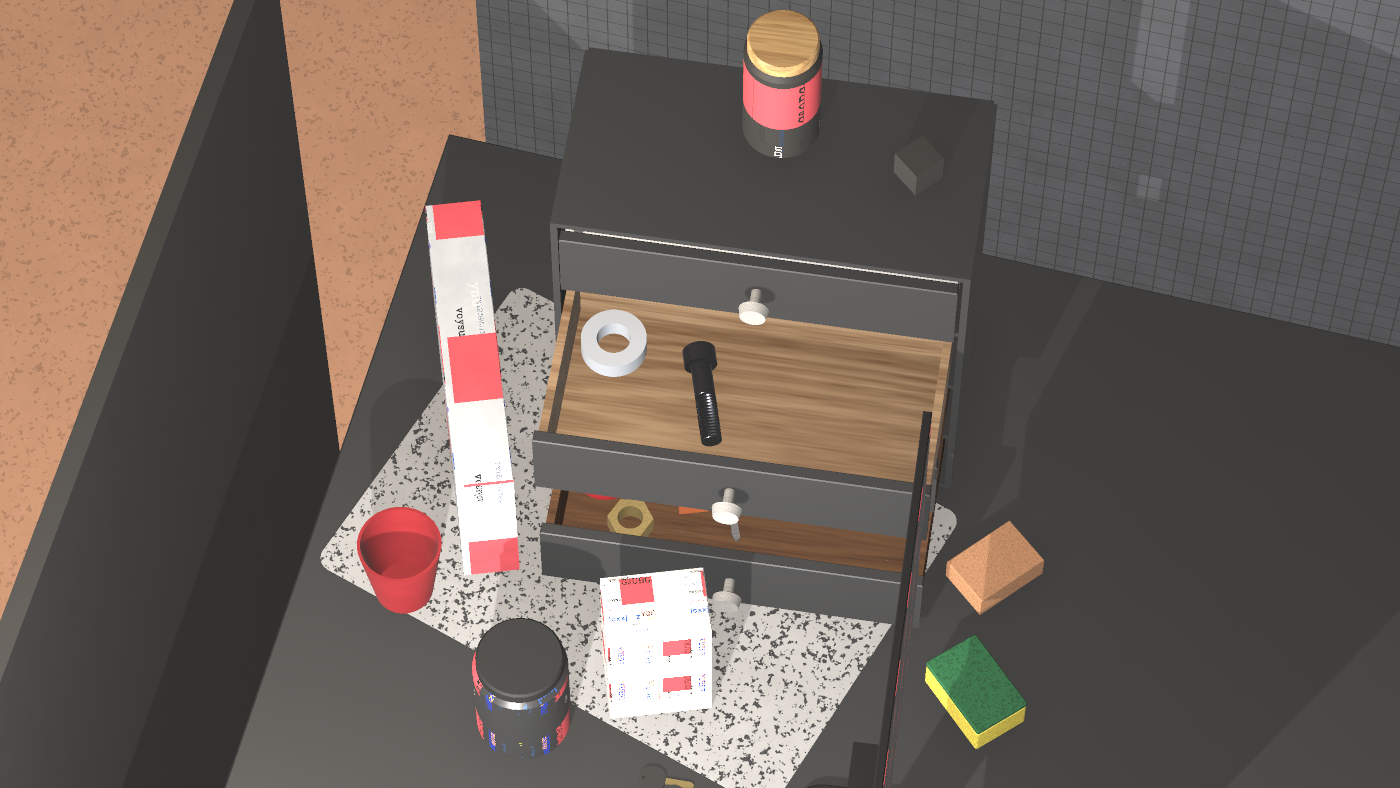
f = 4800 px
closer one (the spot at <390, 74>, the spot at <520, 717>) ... the spot at <520, 717>
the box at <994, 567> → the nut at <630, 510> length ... 0.35 metres
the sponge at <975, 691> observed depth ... 4.49 metres
